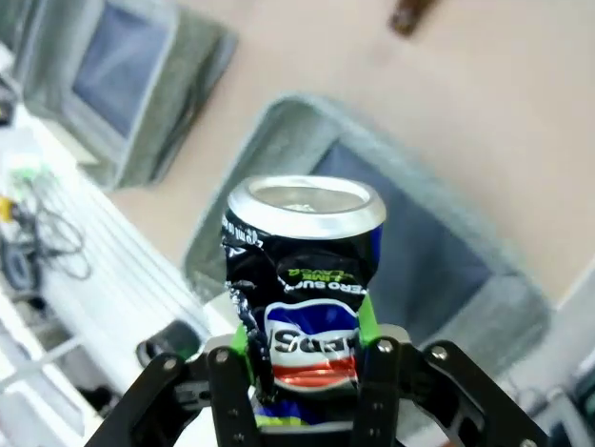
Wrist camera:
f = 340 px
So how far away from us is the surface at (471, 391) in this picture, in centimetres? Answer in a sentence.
Seen from the camera, the surface at (471, 391) lies at a depth of 8.3 centimetres.
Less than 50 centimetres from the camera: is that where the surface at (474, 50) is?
yep
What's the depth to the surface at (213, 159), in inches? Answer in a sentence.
The distance between the lens and the surface at (213, 159) is 15.3 inches.
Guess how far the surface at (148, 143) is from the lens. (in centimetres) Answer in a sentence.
The estimated depth of the surface at (148, 143) from the camera is 34.0 centimetres.
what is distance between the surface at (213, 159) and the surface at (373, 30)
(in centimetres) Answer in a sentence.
A string stretched from the surface at (213, 159) to the surface at (373, 30) would measure 22.5 centimetres.
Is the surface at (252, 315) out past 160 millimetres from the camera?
nope
